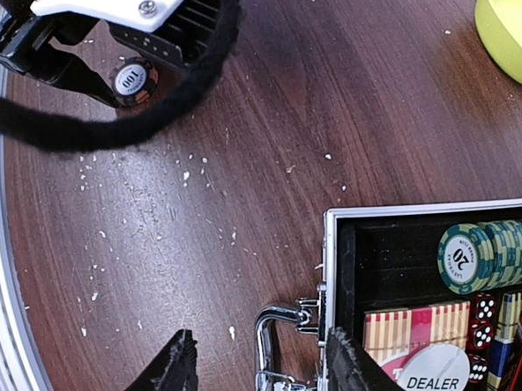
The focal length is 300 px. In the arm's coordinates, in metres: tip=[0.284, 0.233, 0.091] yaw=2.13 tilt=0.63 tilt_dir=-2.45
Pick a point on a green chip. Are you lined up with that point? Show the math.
Green chip: pixel (465, 261)
Spot straight below the gripper: (272, 307)
Offset right in the image ≈ 0.107 m
Offset up in the image ≈ 0.019 m
Image right, in the arm's axes = (cos(yaw), sin(yaw)) = (cos(2.13), sin(2.13)) = (-0.531, 0.848)
Image up, in the arm's axes = (-sin(yaw), cos(yaw)) = (-0.848, -0.531)
Move = offset right × image right + offset up × image up = 0.107 × (-0.531, 0.848) + 0.019 × (-0.848, -0.531) = (-0.073, 0.081) m
Target = tip + move = (0.284, 0.233) + (-0.073, 0.081) = (0.211, 0.314) m
Length of the move = √((-0.073)² + 0.081²) = 0.109 m
Lined up (within 0.02 m)? 0.109 ≥ 0.02, so no
